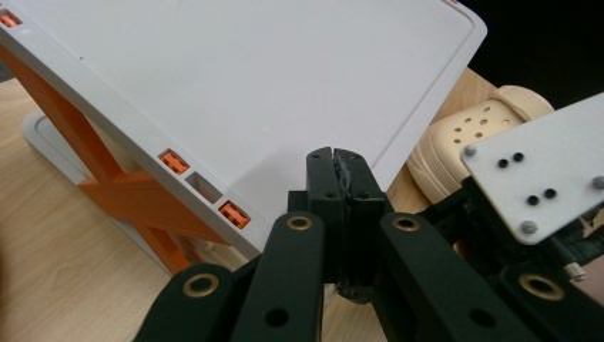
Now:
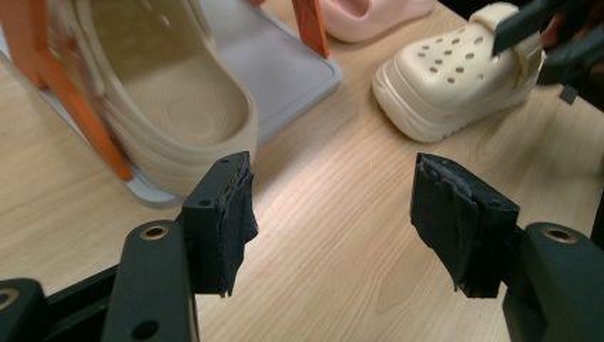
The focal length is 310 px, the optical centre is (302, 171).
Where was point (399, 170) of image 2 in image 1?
hidden
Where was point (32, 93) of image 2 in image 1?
[96, 213]
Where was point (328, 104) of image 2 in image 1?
hidden
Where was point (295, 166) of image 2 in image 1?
hidden
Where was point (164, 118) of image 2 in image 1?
hidden
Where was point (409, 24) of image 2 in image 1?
hidden
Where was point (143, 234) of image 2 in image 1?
on the gripper
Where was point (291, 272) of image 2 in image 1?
out of view
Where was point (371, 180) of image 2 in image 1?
hidden
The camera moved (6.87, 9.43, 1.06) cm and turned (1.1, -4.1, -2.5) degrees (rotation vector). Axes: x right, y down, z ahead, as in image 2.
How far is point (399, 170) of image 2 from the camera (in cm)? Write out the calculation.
Same point in image 1: hidden, so can't triangulate
Depth by eye ~ 29.6 cm
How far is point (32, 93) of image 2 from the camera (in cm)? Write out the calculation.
Same point in image 1: (96, 213)
Lens distortion: small
Corrected for the turn = (96, 213) rotated by (-1.1, 4.1, 2.5) degrees = (124, 209)
Disparity in y = 209 - 93 = 116 px
Pixels from centre = 209 - 171 = 38 px
Depth = (focal length * move down - pixels from centre * move ahead) / disparity = (310 * 9.43 - 38 * 1.06) / 116 = (2923.3 - 40.28) / 116 = 2883.02 / 116 = 24.9 cm
